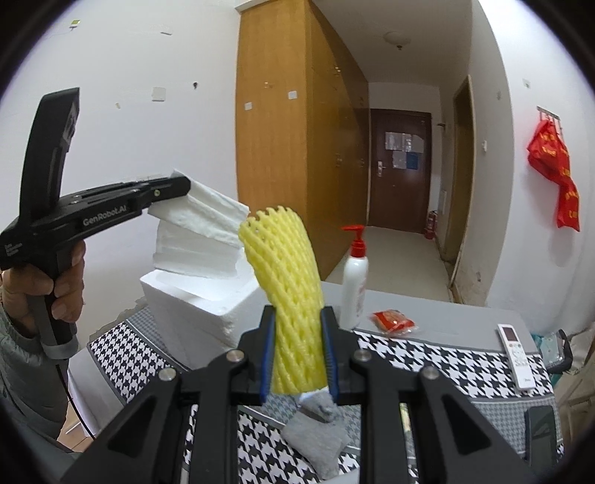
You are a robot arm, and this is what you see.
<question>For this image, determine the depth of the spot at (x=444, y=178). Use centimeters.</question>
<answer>About 269.6 cm.</answer>
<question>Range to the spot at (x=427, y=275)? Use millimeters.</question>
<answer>2137 mm.</answer>
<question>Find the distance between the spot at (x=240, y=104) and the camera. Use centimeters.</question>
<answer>I'd estimate 140.2 cm.</answer>
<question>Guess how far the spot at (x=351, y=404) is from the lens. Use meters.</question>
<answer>Its depth is about 0.067 m.</answer>
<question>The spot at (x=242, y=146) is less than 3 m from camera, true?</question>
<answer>yes</answer>
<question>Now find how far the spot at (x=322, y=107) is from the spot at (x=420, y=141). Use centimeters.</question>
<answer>About 238.6 cm, straight-line.</answer>
